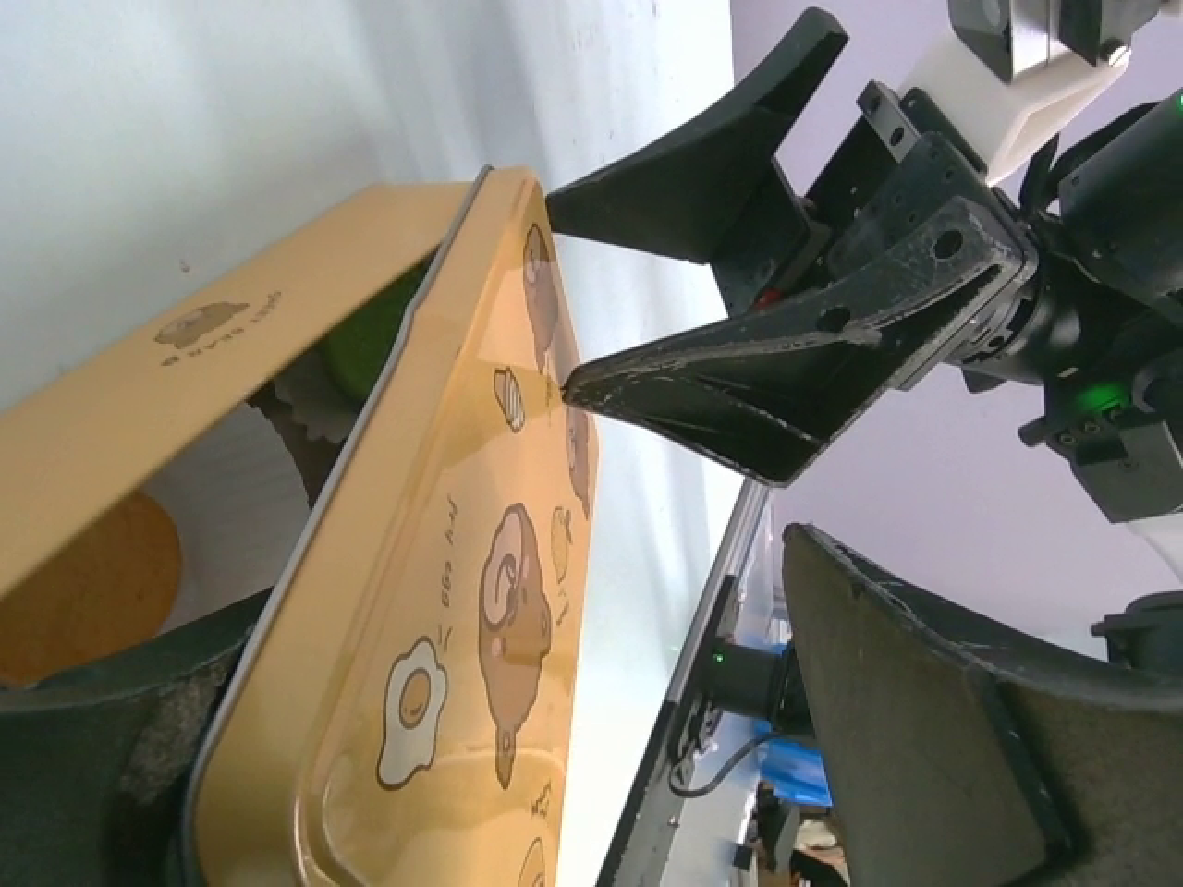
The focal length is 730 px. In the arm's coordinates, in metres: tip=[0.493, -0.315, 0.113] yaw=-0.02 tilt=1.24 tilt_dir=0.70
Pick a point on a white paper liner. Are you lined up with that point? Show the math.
White paper liner: pixel (322, 411)
Going straight down, the gripper lands at: (512, 518)
Gap right in the picture ≈ 0.013 m (measured in the arm's xy plane; from this camera angle, the point appears left of the landing spot)
Gap up in the picture ≈ 0.017 m
Picture right, in the arm's axes = (cos(yaw), sin(yaw)) = (cos(-0.02), sin(-0.02)) = (1.000, -0.020)
Picture up, in the arm's axes = (-sin(yaw), cos(yaw)) = (0.020, 1.000)
Move = gap right × picture right + gap up × picture up = 0.013 × (1.000, -0.020) + 0.017 × (0.020, 1.000) = (0.013, 0.017) m
New position = tip + move = (0.493, -0.315) + (0.013, 0.017) = (0.506, -0.298) m
Distance to move = √(0.013² + 0.017²) = 0.021 m
Lined up (within 0.02 m)? 0.021 ≥ 0.02, so no
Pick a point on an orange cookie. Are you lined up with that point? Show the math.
Orange cookie: pixel (100, 599)
Going straight down, the gripper lands at: (512, 518)
Gap right in the picture ≈ -0.050 m
Gap up in the picture ≈ -0.011 m
Picture right, in the arm's axes = (cos(yaw), sin(yaw)) = (cos(-0.02), sin(-0.02)) = (1.000, -0.020)
Picture up, in the arm's axes = (-sin(yaw), cos(yaw)) = (0.020, 1.000)
Move = gap right × picture right + gap up × picture up = -0.050 × (1.000, -0.020) + (-0.011) × (0.020, 1.000) = (-0.050, -0.010) m
New position = tip + move = (0.493, -0.315) + (-0.050, -0.010) = (0.443, -0.325) m
Distance to move = √((-0.050)² + (-0.010)²) = 0.051 m
Lined up (within 0.02 m)? 0.051 ≥ 0.02, so no
